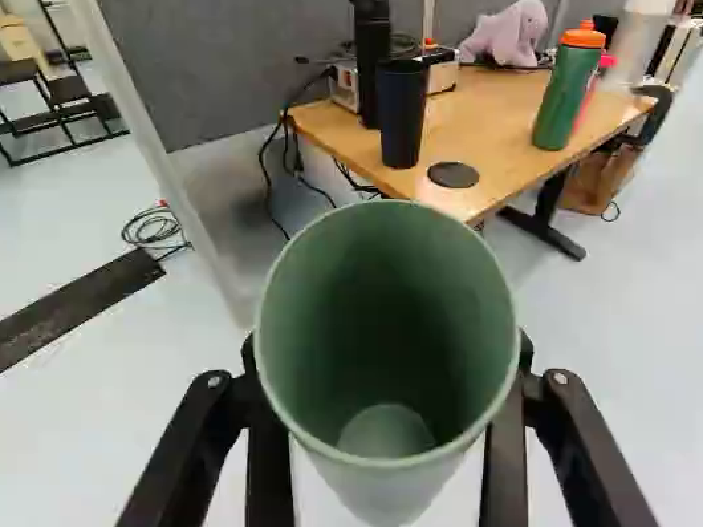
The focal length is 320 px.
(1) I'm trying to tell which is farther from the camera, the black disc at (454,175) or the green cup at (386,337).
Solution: black disc
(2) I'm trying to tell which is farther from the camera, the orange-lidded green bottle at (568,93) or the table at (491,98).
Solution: table
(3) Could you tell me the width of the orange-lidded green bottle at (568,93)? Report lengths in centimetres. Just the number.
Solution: 6
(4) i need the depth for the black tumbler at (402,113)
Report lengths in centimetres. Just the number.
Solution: 51
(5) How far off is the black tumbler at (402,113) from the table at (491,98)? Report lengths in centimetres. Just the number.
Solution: 47
